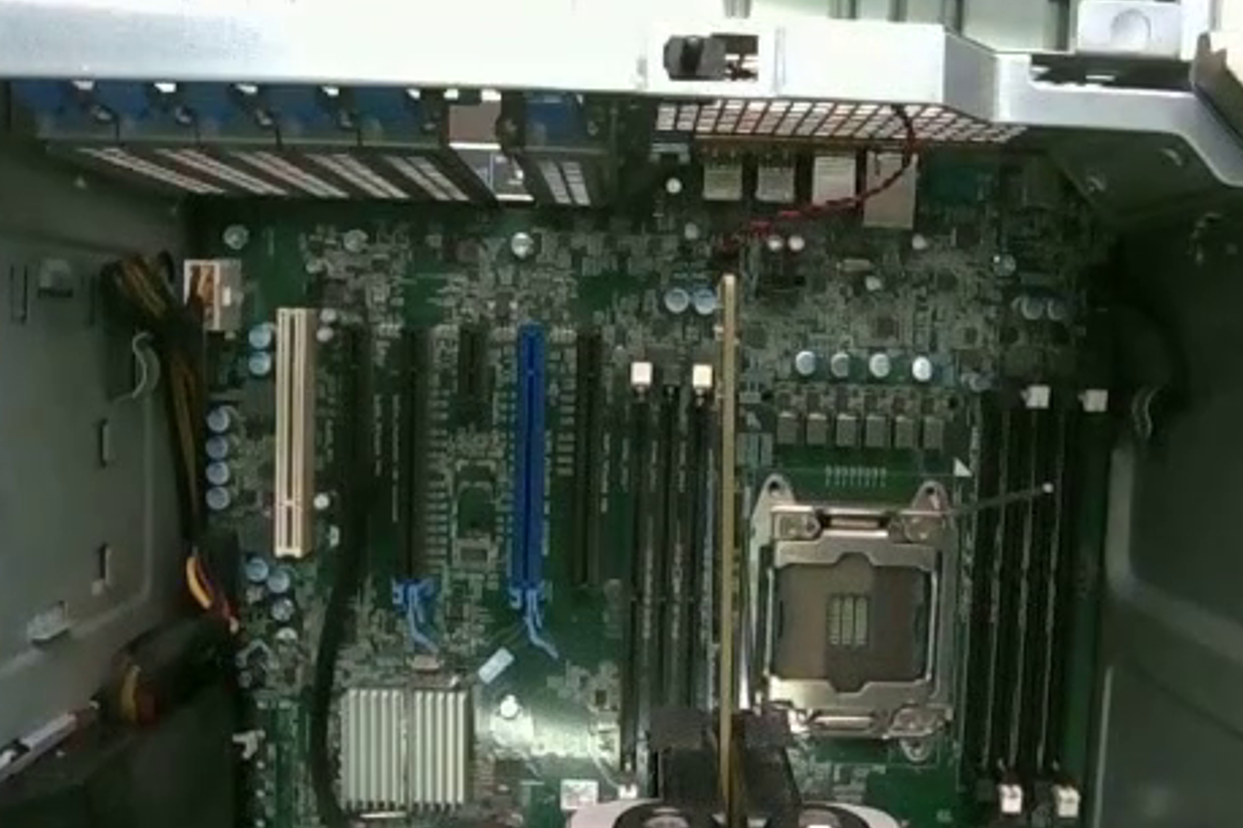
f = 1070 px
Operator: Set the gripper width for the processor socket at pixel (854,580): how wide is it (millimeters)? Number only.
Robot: 72
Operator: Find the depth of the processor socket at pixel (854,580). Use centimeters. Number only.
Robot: 38.2
